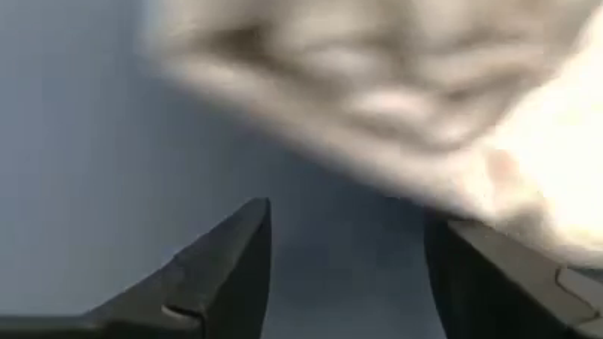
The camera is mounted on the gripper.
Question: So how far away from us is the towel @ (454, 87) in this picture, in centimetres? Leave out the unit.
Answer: 8.3

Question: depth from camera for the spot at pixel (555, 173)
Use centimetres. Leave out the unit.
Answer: 10.7

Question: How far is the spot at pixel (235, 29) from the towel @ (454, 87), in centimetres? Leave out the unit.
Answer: 3.8

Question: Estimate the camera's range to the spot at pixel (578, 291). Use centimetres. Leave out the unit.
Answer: 6.7

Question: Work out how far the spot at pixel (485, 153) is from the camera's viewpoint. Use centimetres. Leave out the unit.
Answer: 9.9

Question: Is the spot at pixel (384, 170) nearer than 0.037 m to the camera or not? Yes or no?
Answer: No.

